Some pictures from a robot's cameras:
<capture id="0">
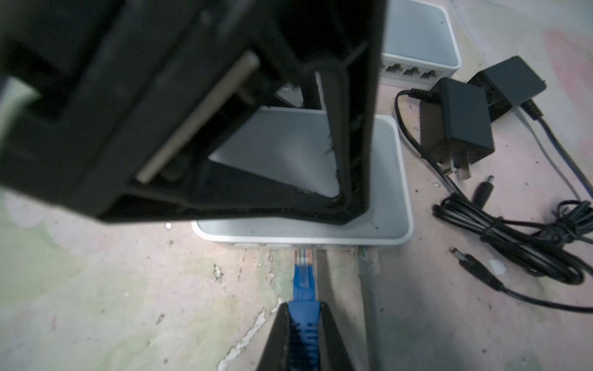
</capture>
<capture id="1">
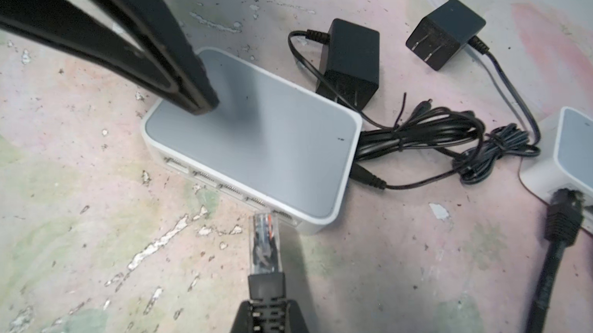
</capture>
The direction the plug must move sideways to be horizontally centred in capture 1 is left.
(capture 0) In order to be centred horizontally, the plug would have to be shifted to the left.
